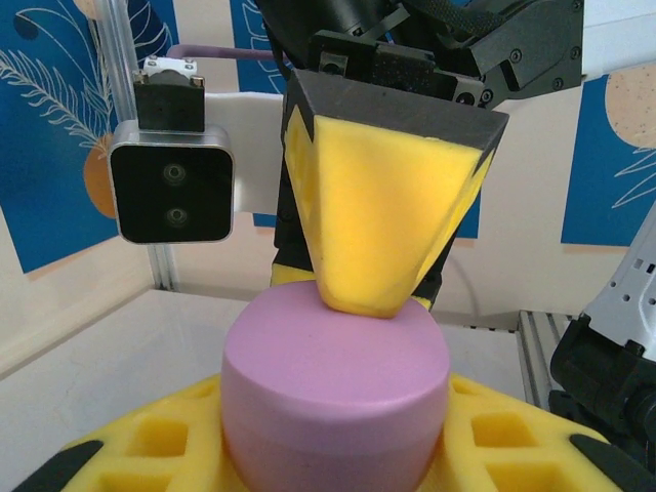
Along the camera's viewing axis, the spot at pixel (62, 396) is 54 cm out.
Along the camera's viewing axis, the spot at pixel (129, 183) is 14 cm out.
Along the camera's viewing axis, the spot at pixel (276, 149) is 16 cm out.
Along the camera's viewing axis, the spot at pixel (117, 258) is 80 cm out.
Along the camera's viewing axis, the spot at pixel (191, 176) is 14 cm out.
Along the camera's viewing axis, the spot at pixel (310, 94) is 9 cm out.
